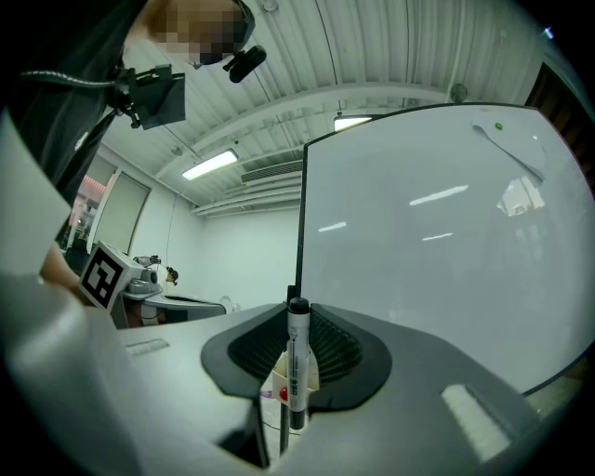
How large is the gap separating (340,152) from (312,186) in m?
0.157

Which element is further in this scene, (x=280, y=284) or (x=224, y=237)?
(x=224, y=237)

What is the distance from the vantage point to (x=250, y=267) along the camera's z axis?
2526 mm

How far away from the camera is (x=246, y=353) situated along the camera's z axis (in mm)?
62

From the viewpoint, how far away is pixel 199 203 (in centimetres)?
314.2

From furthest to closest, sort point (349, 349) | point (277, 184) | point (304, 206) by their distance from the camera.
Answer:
point (277, 184), point (304, 206), point (349, 349)

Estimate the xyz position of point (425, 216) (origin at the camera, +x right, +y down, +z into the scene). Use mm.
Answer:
(282, -44, 251)

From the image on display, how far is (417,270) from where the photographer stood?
238mm

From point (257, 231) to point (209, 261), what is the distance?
1.449 meters

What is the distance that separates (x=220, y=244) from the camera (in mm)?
2926

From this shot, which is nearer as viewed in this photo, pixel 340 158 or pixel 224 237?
pixel 340 158

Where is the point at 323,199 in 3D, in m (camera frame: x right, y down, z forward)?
(0.076, -0.111, 0.417)

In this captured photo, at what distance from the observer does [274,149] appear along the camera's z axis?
5.790ft

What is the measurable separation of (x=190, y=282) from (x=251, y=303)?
1.807m

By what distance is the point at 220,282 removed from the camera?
8.702 feet

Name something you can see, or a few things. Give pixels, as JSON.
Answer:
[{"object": "marker", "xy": [296, 365]}]

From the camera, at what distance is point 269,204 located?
2.729 m

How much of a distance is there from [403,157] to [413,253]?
26.1 centimetres
